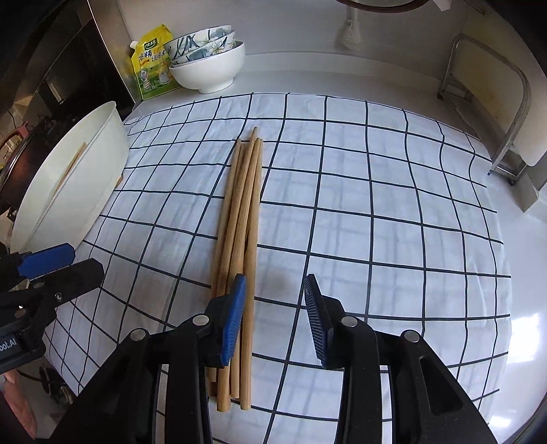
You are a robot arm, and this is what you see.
(1) Estimate the camera's range to the spot at x=106, y=229. Tell me briefly.
Solution: 18.6 centimetres from the camera.
(2) Is it the case that the spot at x=399, y=181 lies farther from the camera than the spot at x=163, y=86? Yes or no?
Solution: no
(3) Distance between the spot at x=252, y=175 and the spot at x=106, y=229 please
Tell me briefly.
Solution: Close to 18.2 centimetres.
(4) Could you figure out which of the spot at x=394, y=189 and the spot at x=399, y=283 is farther away? Answer in a sentence.
Solution: That would be the spot at x=394, y=189.
(5) Could you estimate how much farther the spot at x=252, y=175 is from the camera than the spot at x=233, y=395? Tell me briefly.
Solution: About 7.3 centimetres further away.
